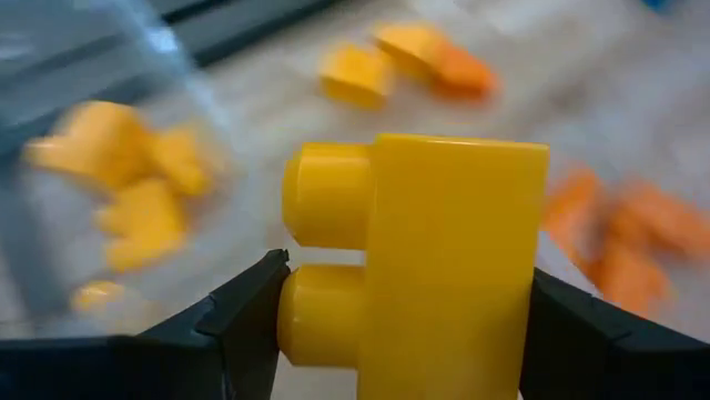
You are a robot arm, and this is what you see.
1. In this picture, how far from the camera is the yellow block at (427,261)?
It's 8.0 cm away.
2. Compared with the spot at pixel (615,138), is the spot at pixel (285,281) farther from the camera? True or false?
false
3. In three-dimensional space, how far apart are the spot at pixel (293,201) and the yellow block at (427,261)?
approx 3.4 cm
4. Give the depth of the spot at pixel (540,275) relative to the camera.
Looks like 8.6 cm.
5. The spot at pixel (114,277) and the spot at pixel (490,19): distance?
It comes to 48.5 cm.
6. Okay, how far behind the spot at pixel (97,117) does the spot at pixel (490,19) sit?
Close to 15.5 cm.
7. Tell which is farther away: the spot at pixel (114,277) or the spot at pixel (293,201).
Farther: the spot at pixel (114,277)
